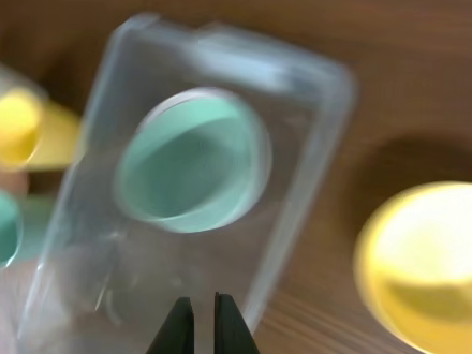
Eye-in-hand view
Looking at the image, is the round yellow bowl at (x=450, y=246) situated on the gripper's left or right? Right!
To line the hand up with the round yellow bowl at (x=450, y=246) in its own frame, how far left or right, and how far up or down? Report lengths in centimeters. You'd move 19.6 centimeters to the right and 8.1 centimeters down.
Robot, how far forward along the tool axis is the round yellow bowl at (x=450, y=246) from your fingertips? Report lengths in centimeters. The round yellow bowl at (x=450, y=246): 15.4 centimeters.
